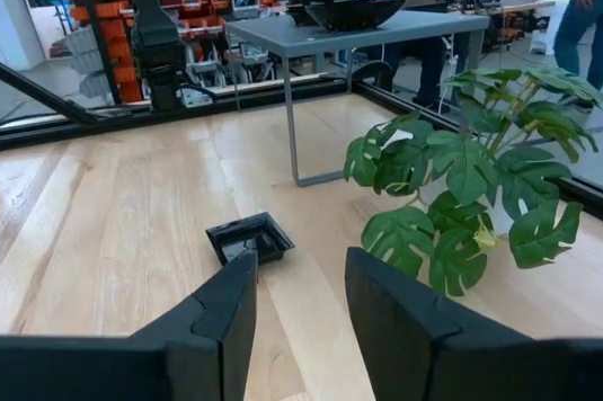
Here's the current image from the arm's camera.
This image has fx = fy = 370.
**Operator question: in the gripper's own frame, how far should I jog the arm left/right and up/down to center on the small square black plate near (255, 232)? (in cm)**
You'd move 1.8 centimeters left and 8.8 centimeters down.

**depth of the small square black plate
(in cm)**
33.1 centimeters, roughly.

